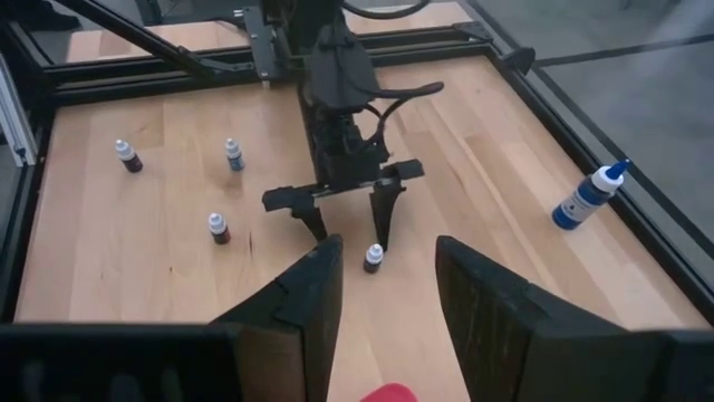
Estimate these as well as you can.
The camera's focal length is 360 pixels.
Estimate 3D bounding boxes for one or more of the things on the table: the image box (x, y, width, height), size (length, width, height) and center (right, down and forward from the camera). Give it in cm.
- small dropper bottle: [209, 213, 22, 32]; [1.7, 1.6, 4.0]; [-15.2, 3.4, 40.4] cm
- small dropper bottle: [115, 140, 28, 33]; [1.8, 1.5, 4.2]; [-28.5, -5.3, 44.9] cm
- blue glue bottle: [225, 138, 19, 33]; [1.8, 1.7, 4.0]; [-15.6, -5.7, 46.7] cm

